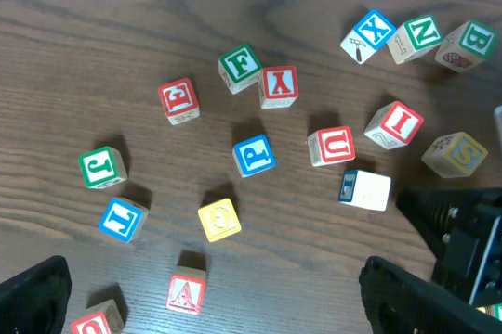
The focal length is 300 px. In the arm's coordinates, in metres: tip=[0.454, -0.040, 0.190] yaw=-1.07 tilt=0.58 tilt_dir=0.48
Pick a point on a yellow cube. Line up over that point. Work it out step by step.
Yellow cube: pixel (217, 213)
Spot straight below the gripper: (207, 229)
Offset right in the picture ~ 0.008 m
Offset up in the picture ~ 0.014 m
Picture right, in the arm's axes = (cos(yaw), sin(yaw)) = (cos(-1.07), sin(-1.07)) = (0.480, -0.877)
Picture up, in the arm's axes = (-sin(yaw), cos(yaw)) = (0.877, 0.480)
Move = offset right * picture right + offset up * picture up = 0.008 * (0.480, -0.877) + 0.014 * (0.877, 0.480) = (0.016, 0.000) m
New position = tip + move = (0.454, -0.040) + (0.016, 0.000) = (0.470, -0.040) m
Length of the move = sqrt(0.016**2 + 0.000**2) = 0.016 m
Lined up already (within 0.02 m)? 0.016 < 0.02, so yes
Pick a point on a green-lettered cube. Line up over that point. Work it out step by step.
Green-lettered cube: pixel (101, 161)
Spot straight below the gripper: (207, 229)
Offset right in the picture ~ -0.095 m
Offset up in the picture ~ 0.058 m
Picture right, in the arm's axes = (cos(yaw), sin(yaw)) = (cos(-1.07), sin(-1.07)) = (0.480, -0.877)
Picture up, in the arm's axes = (-sin(yaw), cos(yaw)) = (0.877, 0.480)
Move = offset right * picture right + offset up * picture up = -0.095 * (0.480, -0.877) + 0.058 * (0.877, 0.480) = (0.005, 0.111) m
New position = tip + move = (0.454, -0.040) + (0.005, 0.111) = (0.459, 0.071) m
Length of the move = sqrt(0.005**2 + 0.111**2) = 0.111 m
Lined up already (within 0.02 m)? 0.111 >= 0.02, so no
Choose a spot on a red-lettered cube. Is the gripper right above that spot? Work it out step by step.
Red-lettered cube: pixel (176, 92)
Spot straight below the gripper: (207, 229)
Offset right in the picture ~ -0.030 m
Offset up in the picture ~ 0.122 m
Picture right, in the arm's axes = (cos(yaw), sin(yaw)) = (cos(-1.07), sin(-1.07)) = (0.480, -0.877)
Picture up, in the arm's axes = (-sin(yaw), cos(yaw)) = (0.877, 0.480)
Move = offset right * picture right + offset up * picture up = -0.030 * (0.480, -0.877) + 0.122 * (0.877, 0.480) = (0.093, 0.085) m
New position = tip + move = (0.454, -0.040) + (0.093, 0.085) = (0.547, 0.045) m
Length of the move = sqrt(0.093**2 + 0.085**2) = 0.126 m
Lined up (within 0.02 m)? 0.126 >= 0.02, so no
